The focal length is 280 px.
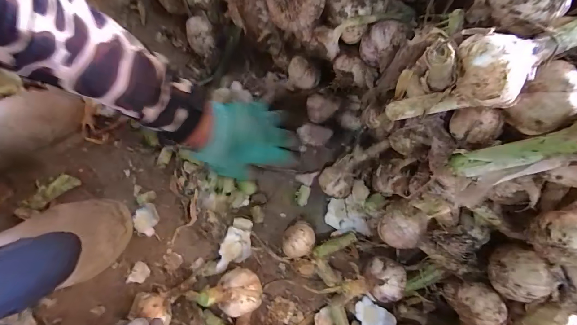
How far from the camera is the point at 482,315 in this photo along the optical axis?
271 mm

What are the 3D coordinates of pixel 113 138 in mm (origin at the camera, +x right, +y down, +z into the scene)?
(-260, -35, 422)

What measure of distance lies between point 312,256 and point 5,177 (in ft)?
1.431

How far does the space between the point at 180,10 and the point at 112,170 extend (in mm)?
268

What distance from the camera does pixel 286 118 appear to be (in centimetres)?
36.9

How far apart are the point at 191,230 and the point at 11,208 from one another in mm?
280

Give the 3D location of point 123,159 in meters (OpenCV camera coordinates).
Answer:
(-0.241, -0.004, 0.415)

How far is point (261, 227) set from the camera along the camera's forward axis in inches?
14.99

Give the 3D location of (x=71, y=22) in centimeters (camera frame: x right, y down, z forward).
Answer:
(-14.9, -9.6, 19.5)

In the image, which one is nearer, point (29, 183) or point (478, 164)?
point (478, 164)

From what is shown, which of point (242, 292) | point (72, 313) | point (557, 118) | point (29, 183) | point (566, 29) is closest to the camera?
point (566, 29)

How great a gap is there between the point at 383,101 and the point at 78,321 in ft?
1.545

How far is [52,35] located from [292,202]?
0.295 meters

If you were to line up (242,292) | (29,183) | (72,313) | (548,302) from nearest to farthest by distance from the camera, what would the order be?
(548,302), (242,292), (72,313), (29,183)

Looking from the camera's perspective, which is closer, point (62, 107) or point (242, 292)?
point (242, 292)

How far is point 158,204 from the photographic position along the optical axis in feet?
1.300

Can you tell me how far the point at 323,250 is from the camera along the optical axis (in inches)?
13.76

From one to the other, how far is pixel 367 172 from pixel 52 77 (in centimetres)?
34.8

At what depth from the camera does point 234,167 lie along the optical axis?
1.121ft

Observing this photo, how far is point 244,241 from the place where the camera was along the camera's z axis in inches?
14.67

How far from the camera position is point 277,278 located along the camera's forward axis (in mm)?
367

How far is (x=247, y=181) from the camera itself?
0.379 m

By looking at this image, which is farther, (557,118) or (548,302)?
(548,302)
